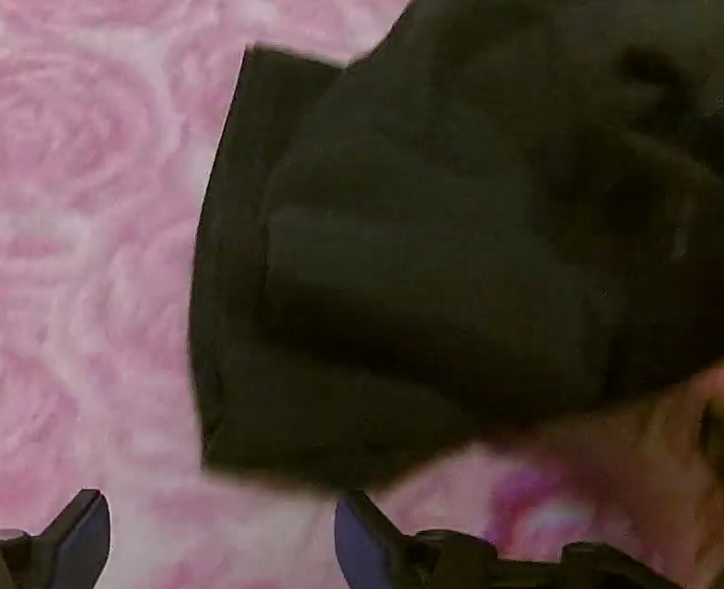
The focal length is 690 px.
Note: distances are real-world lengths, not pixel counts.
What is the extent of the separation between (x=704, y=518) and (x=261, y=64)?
31.9 cm

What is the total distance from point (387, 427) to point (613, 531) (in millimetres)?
117

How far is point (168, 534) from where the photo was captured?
244 millimetres

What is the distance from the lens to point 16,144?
1.000ft

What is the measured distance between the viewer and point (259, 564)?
24.8 cm

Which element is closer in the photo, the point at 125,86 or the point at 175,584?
the point at 175,584

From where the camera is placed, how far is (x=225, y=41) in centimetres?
36.6

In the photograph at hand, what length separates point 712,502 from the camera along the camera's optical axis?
303mm

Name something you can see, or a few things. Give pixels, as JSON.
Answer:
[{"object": "crumpled black fabric garment", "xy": [496, 211]}]

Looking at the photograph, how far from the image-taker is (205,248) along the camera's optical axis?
0.967 feet

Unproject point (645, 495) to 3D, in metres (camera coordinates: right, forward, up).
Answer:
(0.135, 0.294, -0.088)

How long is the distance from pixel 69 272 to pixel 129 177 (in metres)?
0.057

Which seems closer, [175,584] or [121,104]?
[175,584]

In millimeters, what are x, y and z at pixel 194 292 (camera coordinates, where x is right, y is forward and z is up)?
(-70, 286, 1)

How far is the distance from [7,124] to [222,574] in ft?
0.786

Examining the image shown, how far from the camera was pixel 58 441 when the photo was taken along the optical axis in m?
0.248

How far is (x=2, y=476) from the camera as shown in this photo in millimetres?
236
